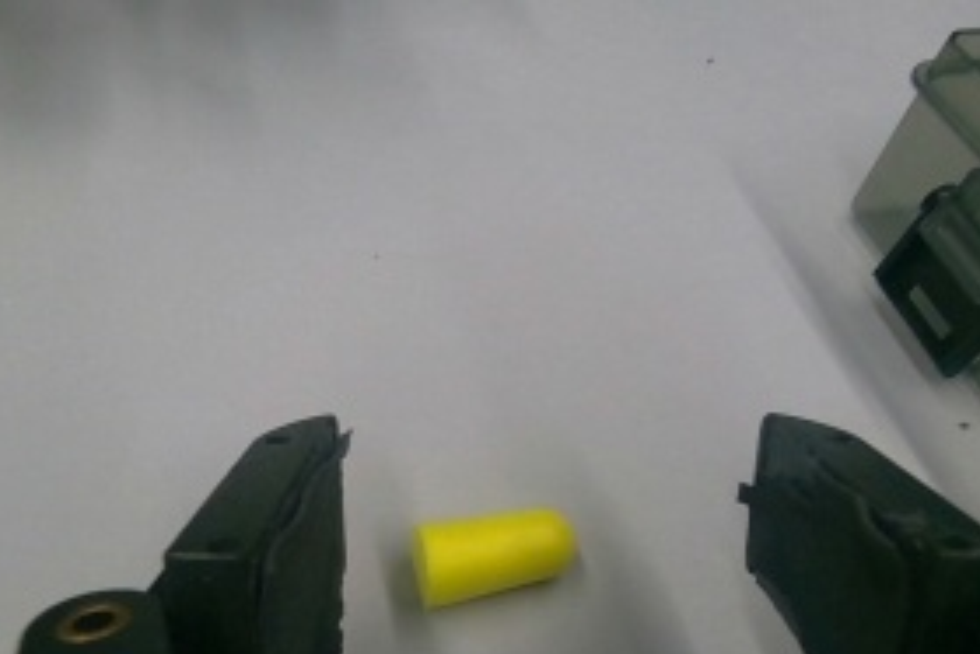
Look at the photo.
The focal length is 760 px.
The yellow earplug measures 1.1 cm across.
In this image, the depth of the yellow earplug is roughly 11.1 cm.
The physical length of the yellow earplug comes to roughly 2.4 cm.
